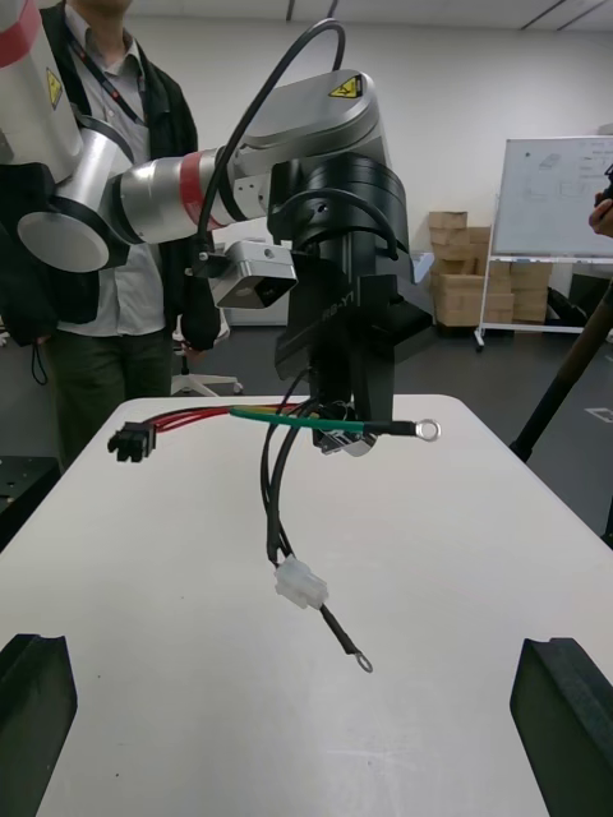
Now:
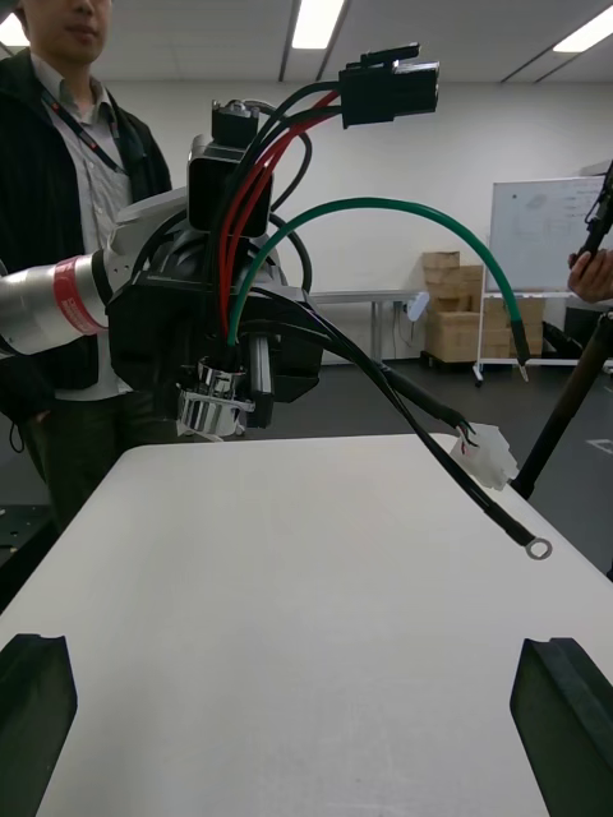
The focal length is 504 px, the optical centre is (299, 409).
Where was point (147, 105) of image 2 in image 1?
[147, 42]
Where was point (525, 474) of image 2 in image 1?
[524, 437]
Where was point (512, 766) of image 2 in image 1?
[502, 718]
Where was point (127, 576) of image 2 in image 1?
[122, 525]
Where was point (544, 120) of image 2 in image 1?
[564, 72]
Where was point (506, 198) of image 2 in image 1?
[519, 156]
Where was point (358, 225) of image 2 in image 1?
hidden
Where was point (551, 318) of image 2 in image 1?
[556, 284]
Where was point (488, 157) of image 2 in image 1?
[503, 112]
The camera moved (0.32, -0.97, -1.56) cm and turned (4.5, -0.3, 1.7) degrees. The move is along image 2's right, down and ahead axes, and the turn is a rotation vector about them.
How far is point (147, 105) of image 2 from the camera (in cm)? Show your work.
In image 1: (147, 42)
Lens distortion: too large to triangulate
Depth by eye ≈ 468.6 cm
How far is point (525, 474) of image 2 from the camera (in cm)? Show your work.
In image 1: (524, 437)
Lens distortion: small
Without the rotation = (524, 437) rotated by (-4.5, 0.3, -1.7) degrees = (530, 470)
Disparity in x = 530 − 525 = 5 px, too small to triangulate
Depth by eye ≈ 115.2 cm
